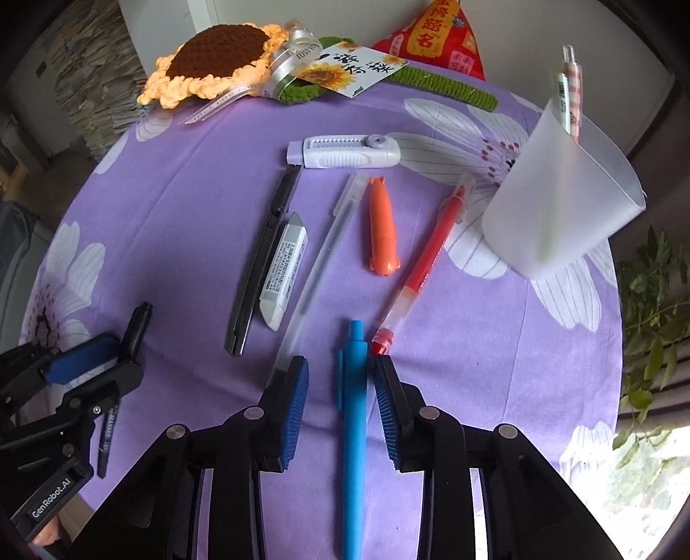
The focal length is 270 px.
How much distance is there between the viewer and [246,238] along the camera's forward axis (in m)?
0.15

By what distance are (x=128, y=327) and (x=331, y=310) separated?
12.6cm

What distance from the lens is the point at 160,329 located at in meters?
0.13

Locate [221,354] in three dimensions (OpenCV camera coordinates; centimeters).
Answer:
(-6.4, 3.2, 12.8)

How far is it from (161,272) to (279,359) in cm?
10.1

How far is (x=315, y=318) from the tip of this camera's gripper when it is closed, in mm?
29

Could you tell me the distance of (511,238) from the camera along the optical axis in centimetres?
13.2

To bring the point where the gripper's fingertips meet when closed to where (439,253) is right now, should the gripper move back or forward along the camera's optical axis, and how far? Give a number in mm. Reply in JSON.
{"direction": "forward", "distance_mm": 20}

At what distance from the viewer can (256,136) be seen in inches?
7.39

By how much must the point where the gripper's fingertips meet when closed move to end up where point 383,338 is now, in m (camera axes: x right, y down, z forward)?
(0.019, -0.015, 0.000)

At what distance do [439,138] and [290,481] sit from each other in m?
0.26

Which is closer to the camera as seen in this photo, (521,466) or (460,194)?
(521,466)

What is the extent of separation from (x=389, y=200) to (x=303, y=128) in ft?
0.34

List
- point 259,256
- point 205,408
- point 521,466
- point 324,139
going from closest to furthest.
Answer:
point 521,466
point 205,408
point 259,256
point 324,139

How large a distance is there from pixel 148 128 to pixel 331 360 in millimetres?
343

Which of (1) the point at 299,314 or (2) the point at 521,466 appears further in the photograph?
(1) the point at 299,314

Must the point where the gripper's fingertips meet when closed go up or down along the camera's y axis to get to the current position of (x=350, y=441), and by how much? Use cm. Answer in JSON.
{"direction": "down", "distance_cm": 3.2}

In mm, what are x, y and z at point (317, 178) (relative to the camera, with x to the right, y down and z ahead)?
(-17, -79, 169)

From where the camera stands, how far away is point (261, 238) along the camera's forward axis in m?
0.15

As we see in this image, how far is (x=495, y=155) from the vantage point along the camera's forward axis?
0.602 feet

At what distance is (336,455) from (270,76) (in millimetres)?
285

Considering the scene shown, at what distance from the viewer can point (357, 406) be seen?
116 millimetres

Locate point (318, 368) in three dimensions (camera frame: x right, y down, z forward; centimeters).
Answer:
(-1.2, 3.6, 12.7)

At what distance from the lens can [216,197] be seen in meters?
0.17

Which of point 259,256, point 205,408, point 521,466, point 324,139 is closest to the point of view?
point 521,466

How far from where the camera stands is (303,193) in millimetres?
164
